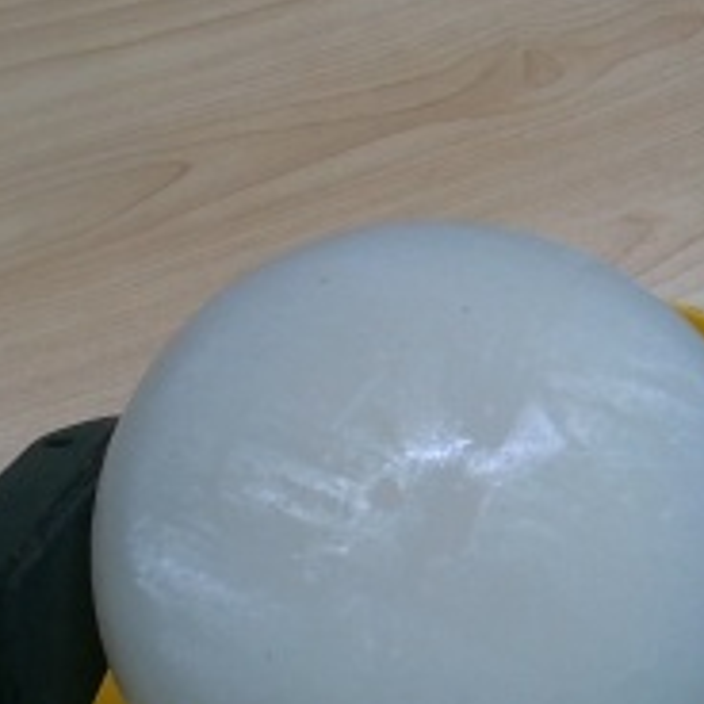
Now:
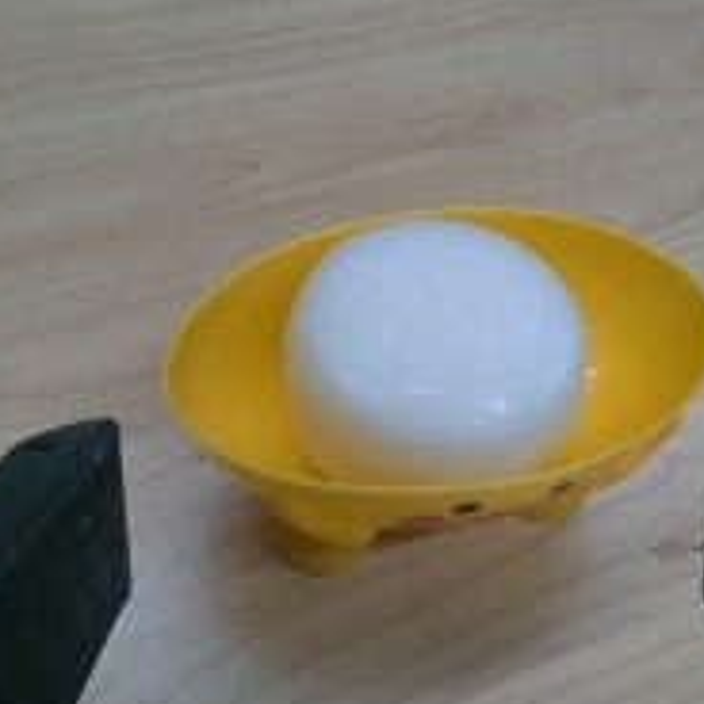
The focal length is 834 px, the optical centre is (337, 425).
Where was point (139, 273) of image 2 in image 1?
[27, 342]
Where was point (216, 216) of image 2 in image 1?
[130, 248]
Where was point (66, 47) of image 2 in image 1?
out of view
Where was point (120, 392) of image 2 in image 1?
hidden
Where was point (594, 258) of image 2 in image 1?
hidden
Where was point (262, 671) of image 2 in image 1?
out of view
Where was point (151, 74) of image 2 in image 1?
[45, 41]
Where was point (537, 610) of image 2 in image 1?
out of view
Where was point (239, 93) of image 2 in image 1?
[161, 61]
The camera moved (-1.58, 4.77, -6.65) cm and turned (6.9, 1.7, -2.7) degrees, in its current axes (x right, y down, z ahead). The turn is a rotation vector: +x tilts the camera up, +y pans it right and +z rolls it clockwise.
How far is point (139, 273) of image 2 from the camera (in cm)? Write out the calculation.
Same point in image 1: (27, 342)
Lens distortion: small
Without the rotation = (27, 342) rotated by (-6.9, -1.7, 2.7) degrees = (2, 427)
Parallax in y = 427 − 273 = 154 px
Pixels from centre = 427 − 425 = 2 px
Depth = (focal length × move down − pixels from centre × move ahead) / parallax = (834 × 4.77 − 2 × (-6.65)) / 154 = (3978.18 − (-13.3)) / 154 = 3991.48 / 154 = 25.9 cm
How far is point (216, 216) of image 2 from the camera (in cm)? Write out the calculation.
Same point in image 1: (130, 248)
Lens distortion: small
Without the rotation = (130, 248) rotated by (-6.9, -1.7, 2.7) degrees = (114, 340)
Parallax in y = 340 − 216 = 124 px
Pixels from centre = 340 − 425 = -85 px
Depth = (focal length × move down − pixels from centre × move ahead) / parallax = (834 × 4.77 − (-85) × (-6.65)) / 124 = (3978.18 − 565.25) / 124 = 3412.93 / 124 = 27.5 cm
